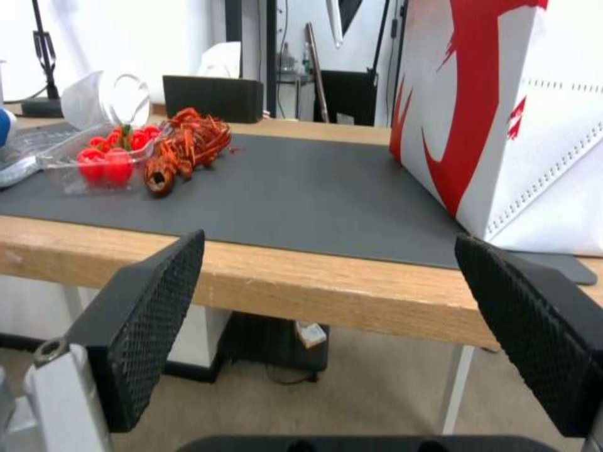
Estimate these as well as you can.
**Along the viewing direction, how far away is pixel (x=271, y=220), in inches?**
About 10.7 inches.

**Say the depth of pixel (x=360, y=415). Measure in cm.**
About 102.3 centimetres from the camera.

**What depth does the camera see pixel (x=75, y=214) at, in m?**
The camera is 0.269 metres from pixel (x=75, y=214).

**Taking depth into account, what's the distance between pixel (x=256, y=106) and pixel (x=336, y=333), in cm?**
Roughly 85.5 centimetres.

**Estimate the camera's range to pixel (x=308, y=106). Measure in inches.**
Roughly 97.2 inches.

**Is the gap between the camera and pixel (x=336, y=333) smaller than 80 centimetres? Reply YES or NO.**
NO

